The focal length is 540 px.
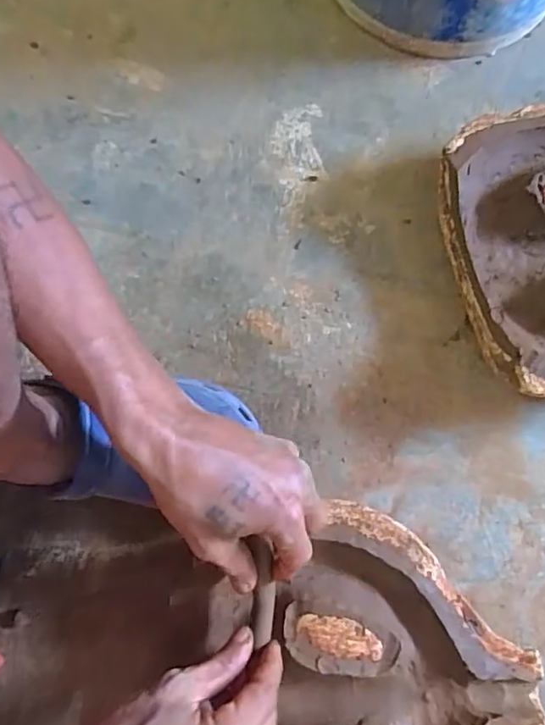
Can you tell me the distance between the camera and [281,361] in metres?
0.507

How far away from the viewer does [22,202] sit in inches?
12.30

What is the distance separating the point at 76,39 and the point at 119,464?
45.6 cm

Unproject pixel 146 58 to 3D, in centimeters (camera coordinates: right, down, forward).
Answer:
(-12.7, -31.7, 58.9)

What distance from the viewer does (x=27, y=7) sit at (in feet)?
2.013

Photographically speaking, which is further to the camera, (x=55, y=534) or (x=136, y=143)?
(x=136, y=143)

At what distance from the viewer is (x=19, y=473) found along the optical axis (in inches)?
16.01

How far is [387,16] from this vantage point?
52.7 centimetres

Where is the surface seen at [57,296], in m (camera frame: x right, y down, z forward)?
(-0.117, -0.036, 0.317)

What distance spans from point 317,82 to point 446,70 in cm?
13.4

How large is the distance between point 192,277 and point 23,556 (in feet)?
0.938

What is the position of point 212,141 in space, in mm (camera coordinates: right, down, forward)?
(-56, -221, 555)

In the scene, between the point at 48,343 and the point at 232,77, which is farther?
the point at 232,77

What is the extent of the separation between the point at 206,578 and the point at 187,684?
0.081m

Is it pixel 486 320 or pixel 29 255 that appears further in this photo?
pixel 486 320

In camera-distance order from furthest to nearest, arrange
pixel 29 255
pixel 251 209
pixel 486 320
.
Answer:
pixel 251 209 > pixel 486 320 > pixel 29 255

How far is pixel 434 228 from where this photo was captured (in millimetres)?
513

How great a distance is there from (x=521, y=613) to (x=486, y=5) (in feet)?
1.785

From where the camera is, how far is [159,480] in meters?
0.325

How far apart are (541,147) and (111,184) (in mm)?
412

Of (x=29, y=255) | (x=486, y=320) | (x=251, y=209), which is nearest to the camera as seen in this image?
(x=29, y=255)

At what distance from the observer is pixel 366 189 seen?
0.527 meters

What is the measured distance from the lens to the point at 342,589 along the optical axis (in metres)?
0.417
